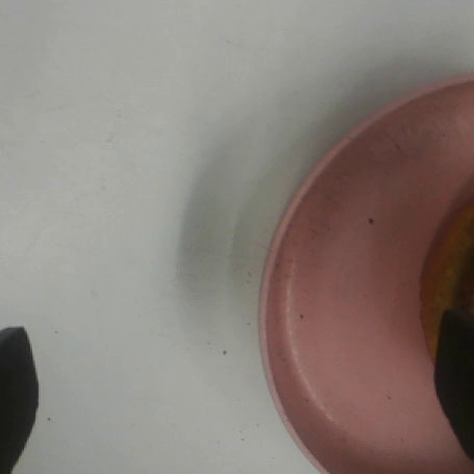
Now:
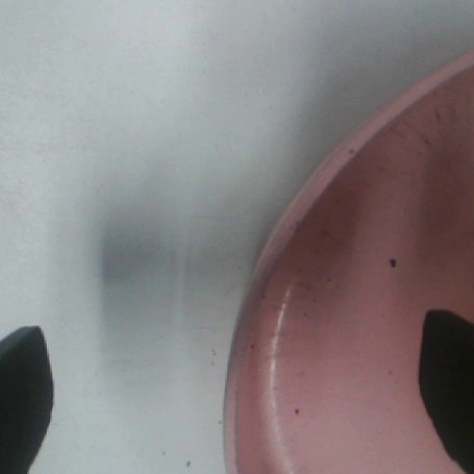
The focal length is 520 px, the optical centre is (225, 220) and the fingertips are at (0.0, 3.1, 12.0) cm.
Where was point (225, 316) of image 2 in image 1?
[259, 250]
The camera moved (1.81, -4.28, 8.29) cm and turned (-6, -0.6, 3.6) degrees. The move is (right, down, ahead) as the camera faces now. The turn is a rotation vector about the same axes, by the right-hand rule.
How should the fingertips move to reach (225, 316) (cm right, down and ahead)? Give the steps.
Same point in image 1: (259, 250)
Lens distortion: small
Corrected for the turn = (259, 250) rotated by (6, 0.6, -3.6) degrees = (265, 193)
Disparity in y = 193 - 316 = -123 px
Pixels from centre = 193 - 220 = -27 px
Depth = (focal length * move down - pixels from centre * move ahead) / disparity = (520 * (-4.28) - (-27) * 8.29) / (-123) = (-2225.6 - (-223.83)) / (-123) = -2001.77 / (-123) = 16.3 cm
Right of the camera = (x - centre x) * depth / focal length = (225 - 225) * 16.3 / 520 = 0.0 cm
Down from the camera = (y - centre y) * depth / focal length = (316 - 220) * 16.3 / 520 = 3.0 cm
Offset = (right, down, depth) - fingertips = (0.0, 3.0, 16.3) - (0.0, 3.1, 12.0) = (0.0, -0.1, 4.3) cm
Would the fingertips close on that exact spot? no
